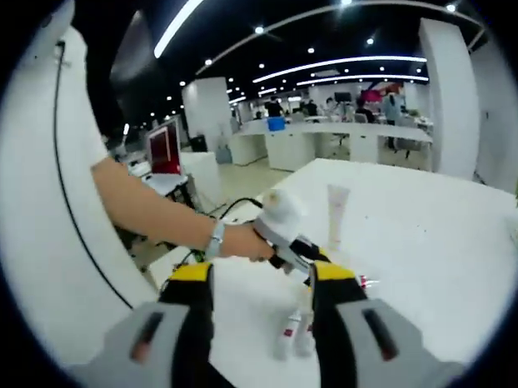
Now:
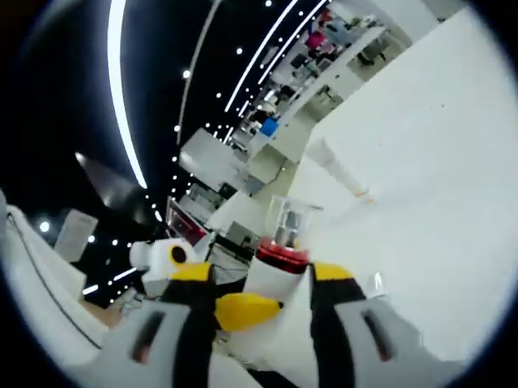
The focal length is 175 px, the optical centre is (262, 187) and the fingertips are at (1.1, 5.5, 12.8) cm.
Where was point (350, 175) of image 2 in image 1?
[340, 224]
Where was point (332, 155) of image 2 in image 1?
[344, 203]
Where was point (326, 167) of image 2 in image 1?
[332, 207]
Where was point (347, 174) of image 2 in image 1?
[340, 223]
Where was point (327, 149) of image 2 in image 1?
[345, 197]
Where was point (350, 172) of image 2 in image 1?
[341, 222]
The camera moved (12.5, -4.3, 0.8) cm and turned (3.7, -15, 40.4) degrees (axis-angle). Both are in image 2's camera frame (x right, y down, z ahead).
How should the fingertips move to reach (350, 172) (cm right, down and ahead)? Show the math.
In image 1: (341, 222)
Lens distortion: too large to triangulate
Depth ≈ 30.1 cm
Right of the camera ≈ 16.6 cm
Down from the camera ≈ -2.7 cm
Offset = (right, down, depth) - fingertips = (16.6, -2.7, 30.1) - (1.1, 5.5, 12.8) = (15.5, -8.2, 17.3) cm
Would the fingertips close on that exact spot? no
